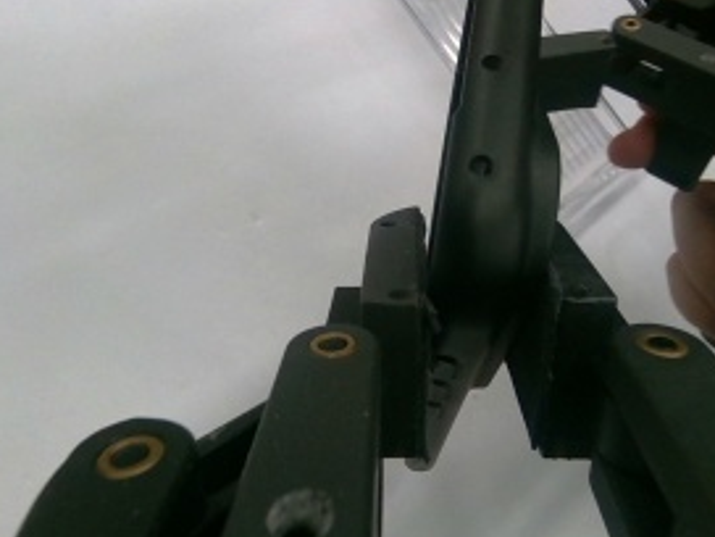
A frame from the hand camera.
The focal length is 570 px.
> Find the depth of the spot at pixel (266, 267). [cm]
~26.6 centimeters
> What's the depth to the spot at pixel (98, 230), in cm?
~24.4 centimeters
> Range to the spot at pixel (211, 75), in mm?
~286 millimeters
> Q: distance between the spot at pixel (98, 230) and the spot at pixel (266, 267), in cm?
~7.1 centimeters
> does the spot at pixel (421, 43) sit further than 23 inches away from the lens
No
